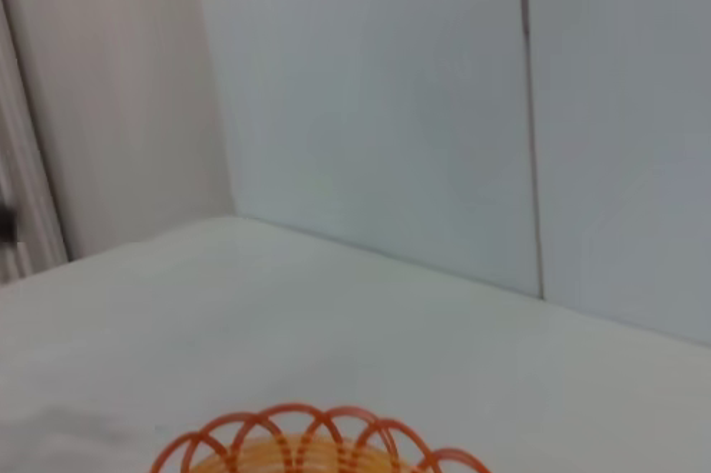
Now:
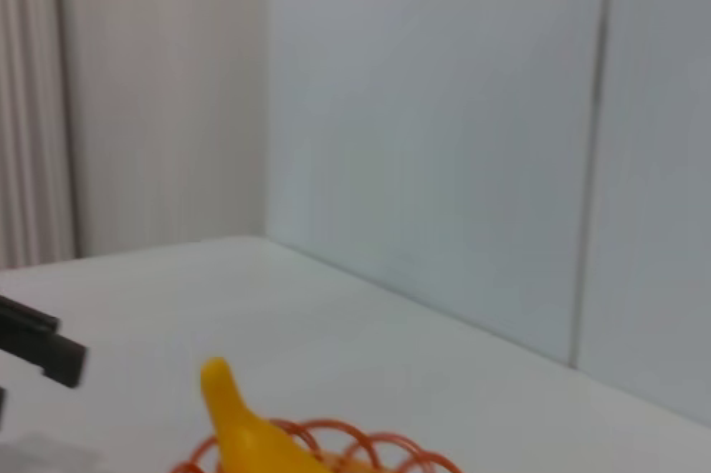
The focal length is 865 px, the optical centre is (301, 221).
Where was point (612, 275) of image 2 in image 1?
[563, 204]
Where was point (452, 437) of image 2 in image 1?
[425, 390]
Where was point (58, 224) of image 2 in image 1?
[39, 228]
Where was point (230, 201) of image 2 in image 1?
[197, 181]
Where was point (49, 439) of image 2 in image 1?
[32, 458]
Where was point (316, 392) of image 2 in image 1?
[291, 366]
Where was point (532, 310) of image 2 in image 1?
[494, 248]
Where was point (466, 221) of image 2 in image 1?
[419, 170]
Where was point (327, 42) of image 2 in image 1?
[258, 10]
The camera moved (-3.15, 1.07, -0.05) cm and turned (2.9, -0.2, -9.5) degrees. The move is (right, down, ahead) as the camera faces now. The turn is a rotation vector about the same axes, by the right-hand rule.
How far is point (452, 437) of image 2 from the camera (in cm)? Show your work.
Same point in image 1: (425, 390)
Lens distortion: small
Corrected for the turn = (425, 390) rotated by (-2.9, 0.2, 9.5) degrees = (396, 455)
Parallax in x = 396 - 452 = -56 px
Pixels from centre = 396 - 301 = 95 px
Depth = (focal length * move right - pixels from centre * move ahead) / parallax = (865 * (-3.15) - 95 * (-0.05)) / (-56) = (-2724.75 - (-4.75)) / (-56) = -2720 / (-56) = 48.6 cm
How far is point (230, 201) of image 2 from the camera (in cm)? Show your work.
Same point in image 1: (197, 181)
Lens distortion: small
Corrected for the turn = (197, 181) rotated by (-2.9, 0.2, 9.5) degrees = (205, 208)
Parallax in x = 205 - 230 = -25 px
Pixels from centre = 205 - 301 = -96 px
Depth = (focal length * move right - pixels from centre * move ahead) / parallax = (865 * (-3.15) - (-96) * (-0.05)) / (-25) = (-2724.75 - 4.8) / (-25) = -2729.55 / (-25) = 109.2 cm
